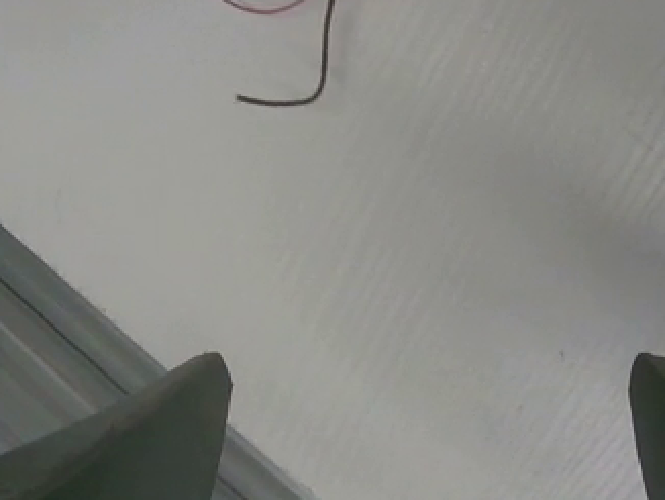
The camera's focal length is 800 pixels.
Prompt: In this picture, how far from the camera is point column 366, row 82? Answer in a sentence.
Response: The image puts point column 366, row 82 at a depth of 0.279 m.

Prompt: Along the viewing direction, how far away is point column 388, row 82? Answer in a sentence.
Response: The camera is separated from point column 388, row 82 by 0.275 m.

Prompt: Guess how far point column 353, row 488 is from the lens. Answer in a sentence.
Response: From where the picture was taken, point column 353, row 488 is about 0.295 m away.

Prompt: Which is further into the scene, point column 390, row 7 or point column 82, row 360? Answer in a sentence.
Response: Out of point column 390, row 7 and point column 82, row 360, the one further from the camera is point column 82, row 360.

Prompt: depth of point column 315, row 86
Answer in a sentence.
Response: From the viewpoint of this photo, point column 315, row 86 is 0.288 m away.

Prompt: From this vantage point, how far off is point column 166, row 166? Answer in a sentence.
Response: Point column 166, row 166 has a depth from the camera of 0.321 m.

